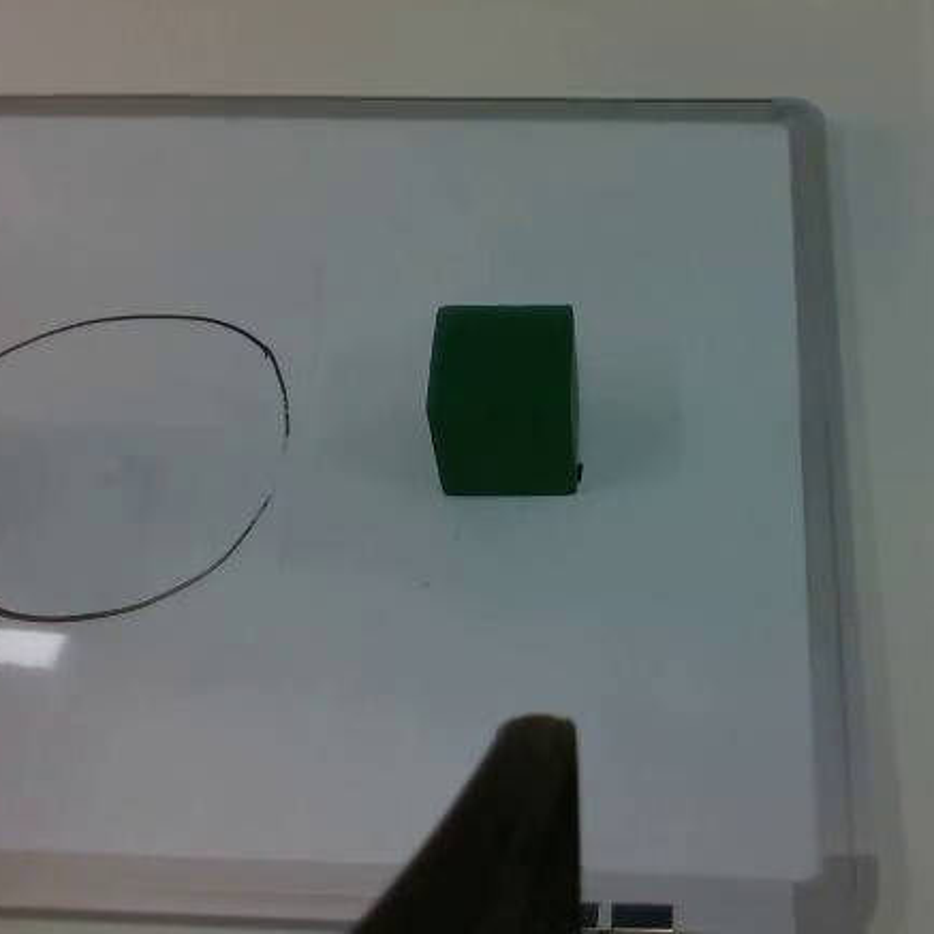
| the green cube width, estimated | 5.0 cm. |
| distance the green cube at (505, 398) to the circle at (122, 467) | 15.8 cm. |
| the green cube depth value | 43.0 cm. |
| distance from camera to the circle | 48.5 cm. |
